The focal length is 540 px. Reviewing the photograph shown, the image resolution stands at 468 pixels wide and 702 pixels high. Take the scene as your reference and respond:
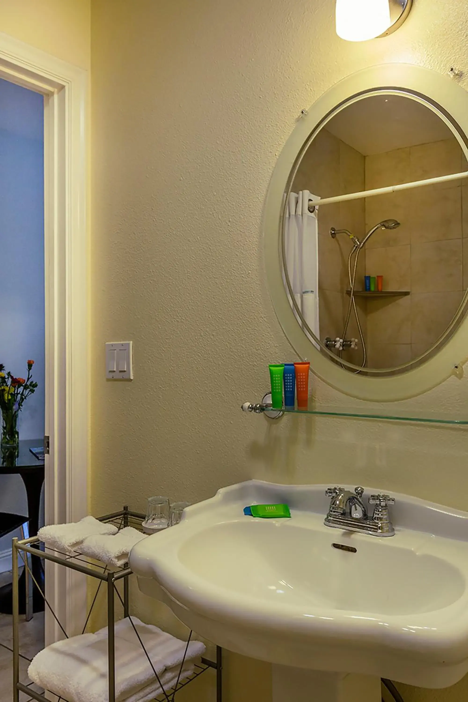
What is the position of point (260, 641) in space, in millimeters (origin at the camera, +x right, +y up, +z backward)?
(34, -380, -702)

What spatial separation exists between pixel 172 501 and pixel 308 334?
630 mm

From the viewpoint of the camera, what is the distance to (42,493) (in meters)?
2.97

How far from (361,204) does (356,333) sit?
272mm

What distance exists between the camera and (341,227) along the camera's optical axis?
1.16 meters

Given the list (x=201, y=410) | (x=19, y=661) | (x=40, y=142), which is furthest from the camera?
(x=40, y=142)

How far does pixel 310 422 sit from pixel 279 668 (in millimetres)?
489

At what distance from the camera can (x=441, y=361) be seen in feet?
3.34

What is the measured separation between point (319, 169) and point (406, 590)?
868 mm

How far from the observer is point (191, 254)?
1.46 meters

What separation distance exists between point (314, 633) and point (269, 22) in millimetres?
1313

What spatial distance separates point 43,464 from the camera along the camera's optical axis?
2.35 metres

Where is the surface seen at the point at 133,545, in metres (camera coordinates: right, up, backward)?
(-0.22, -0.42, -1.16)

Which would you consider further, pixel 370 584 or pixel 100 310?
pixel 100 310

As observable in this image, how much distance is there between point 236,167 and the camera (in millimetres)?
1363

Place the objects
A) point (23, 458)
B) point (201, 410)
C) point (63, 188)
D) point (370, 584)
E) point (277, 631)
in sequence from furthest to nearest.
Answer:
1. point (23, 458)
2. point (63, 188)
3. point (201, 410)
4. point (370, 584)
5. point (277, 631)

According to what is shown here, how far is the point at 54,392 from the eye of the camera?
1729 mm

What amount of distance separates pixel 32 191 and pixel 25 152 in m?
0.21

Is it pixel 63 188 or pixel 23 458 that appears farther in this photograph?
pixel 23 458

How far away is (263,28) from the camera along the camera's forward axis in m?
1.32

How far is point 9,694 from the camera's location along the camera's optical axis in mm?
1784

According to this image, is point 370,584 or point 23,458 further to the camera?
point 23,458

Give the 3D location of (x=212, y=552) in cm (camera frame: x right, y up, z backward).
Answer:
(-4, -38, -102)
